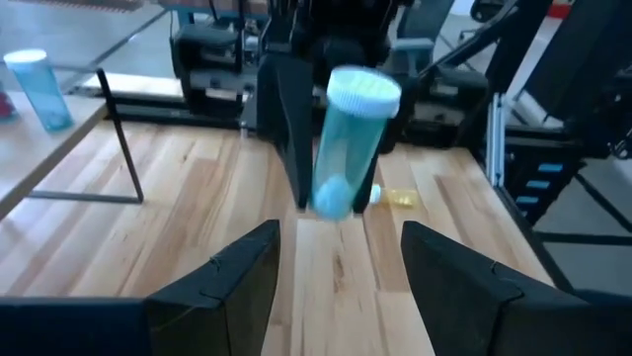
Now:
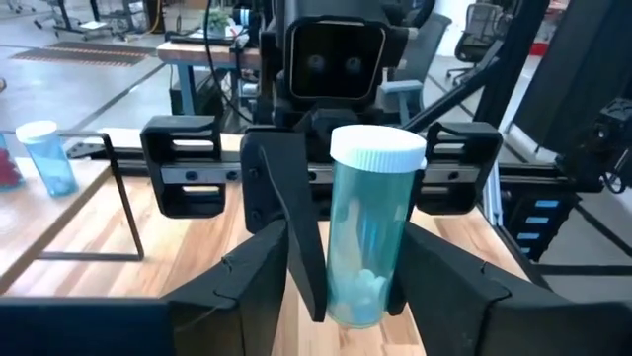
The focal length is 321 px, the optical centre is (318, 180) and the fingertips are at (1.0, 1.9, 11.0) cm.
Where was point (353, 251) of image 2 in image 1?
[336, 162]
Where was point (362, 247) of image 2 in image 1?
[344, 160]
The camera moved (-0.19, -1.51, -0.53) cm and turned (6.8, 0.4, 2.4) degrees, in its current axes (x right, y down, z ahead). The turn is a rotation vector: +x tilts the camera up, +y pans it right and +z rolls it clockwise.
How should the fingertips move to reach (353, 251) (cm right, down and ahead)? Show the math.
In image 1: (336, 162)
Lens distortion: small
With the camera's turn undone = (336, 162) rotated by (-6.8, -0.4, -2.4) degrees = (334, 199)
Parallax in y = 199 - 251 = -52 px
Pixels from centre = 199 - 180 = 19 px
Depth = (focal length · move down - pixels from centre · move ahead) / parallax = (321 · (-1.51) - 19 · (-0.53)) / (-52) = (-484.71 - (-10.07)) / (-52) = -474.64 / (-52) = 9.1 cm
Right of the camera = (x - centre x) · depth / focal length = (353 - 318) · 9.1 / 321 = 1.0 cm
Down from the camera = (y - centre y) · depth / focal length = (251 - 180) · 9.1 / 321 = 2.0 cm
From the fingertips = (right, down, depth) - fingertips = (1.0, 2.0, 9.1) - (1.0, 1.9, 11.0) = (0.0, 0.1, -1.9) cm
Between the fingers? yes
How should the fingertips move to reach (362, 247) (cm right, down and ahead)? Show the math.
In image 1: (344, 160)
Lens distortion: small
With the camera's turn undone = (344, 160) rotated by (-6.8, -0.4, -2.4) degrees = (342, 197)
Parallax in y = 197 - 247 = -50 px
Pixels from centre = 197 - 180 = 17 px
Depth = (focal length · move down - pixels from centre · move ahead) / parallax = (321 · (-1.51) - 17 · (-0.53)) / (-50) = (-484.71 - (-9.01)) / (-50) = -475.7 / (-50) = 9.5 cm
Right of the camera = (x - centre x) · depth / focal length = (362 - 318) · 9.5 / 321 = 1.3 cm
Down from the camera = (y - centre y) · depth / focal length = (247 - 180) · 9.5 / 321 = 2.0 cm
From the fingertips = (right, down, depth) - fingertips = (1.3, 2.0, 9.5) - (1.0, 1.9, 11.0) = (0.3, 0.1, -1.5) cm
Between the fingers? yes
